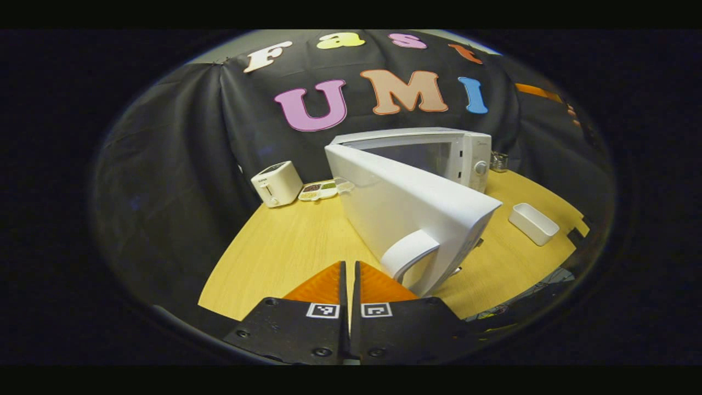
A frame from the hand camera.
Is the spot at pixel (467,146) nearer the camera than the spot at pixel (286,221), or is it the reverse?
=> spot at pixel (467,146)
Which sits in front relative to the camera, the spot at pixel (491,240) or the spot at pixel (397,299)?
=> spot at pixel (397,299)
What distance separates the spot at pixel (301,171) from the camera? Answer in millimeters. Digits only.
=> 783
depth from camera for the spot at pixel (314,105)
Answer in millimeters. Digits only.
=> 617
